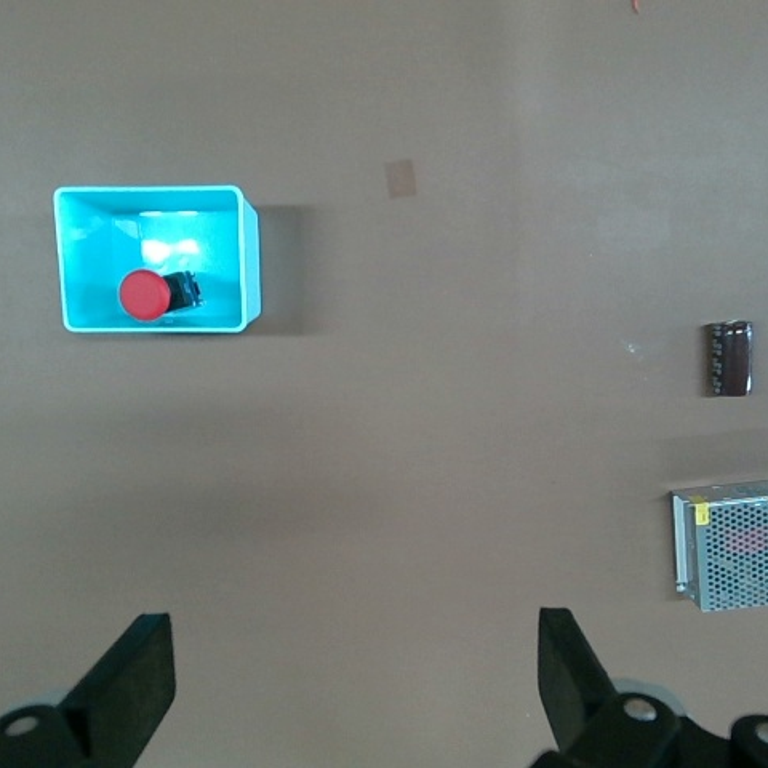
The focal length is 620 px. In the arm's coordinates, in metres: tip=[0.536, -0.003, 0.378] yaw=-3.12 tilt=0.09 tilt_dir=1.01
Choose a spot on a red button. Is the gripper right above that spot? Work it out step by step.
Red button: at (143, 288)
Going straight down, the gripper lands at: (408, 390)
Offset right in the picture ≈ -0.194 m
Offset up in the picture ≈ 0.092 m
Picture right, in the arm's axes = (cos(yaw), sin(yaw)) = (cos(-3.12), sin(-3.12)) = (-1.000, -0.022)
Picture up, in the arm's axes = (-sin(yaw), cos(yaw)) = (0.022, -1.000)
Move = offset right · picture right + offset up · picture up = -0.194 · (-1.000, -0.022) + 0.092 · (0.022, -1.000) = (0.196, -0.088) m
Target = tip + move = (0.536, -0.003) + (0.196, -0.088) = (0.732, -0.091) m
Distance to move = √(0.196² + (-0.088)²) = 0.215 m
Lined up (within 0.02 m)? 0.215 ≥ 0.02, so no
